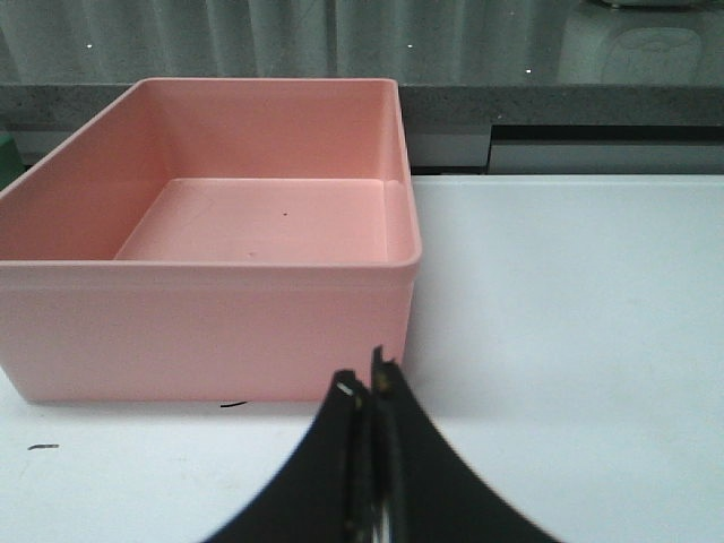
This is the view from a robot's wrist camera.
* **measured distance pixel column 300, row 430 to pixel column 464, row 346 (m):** 0.12
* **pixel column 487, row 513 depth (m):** 0.07
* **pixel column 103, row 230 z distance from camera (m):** 0.44
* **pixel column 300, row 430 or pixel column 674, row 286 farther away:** pixel column 674, row 286
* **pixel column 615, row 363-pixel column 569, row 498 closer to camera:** pixel column 569, row 498
